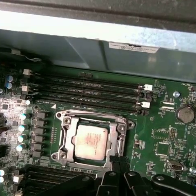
The straight-line distance between point [156, 152] and the cpu located at [91, 141] is 0.09 meters.
Looking through the camera, point [18, 168] is about 0.21 meters away.
In the comparison between point [102, 48] and the cpu located at [91, 141], the closer to the camera is point [102, 48].
Of point [19, 39] and point [64, 109], the camera is closer to point [19, 39].
The depth of point [156, 152] is 0.20 meters.
The image puts point [87, 67] at a depth of 0.21 meters.
In camera coordinates, point [73, 173] has a depth of 0.21 meters.
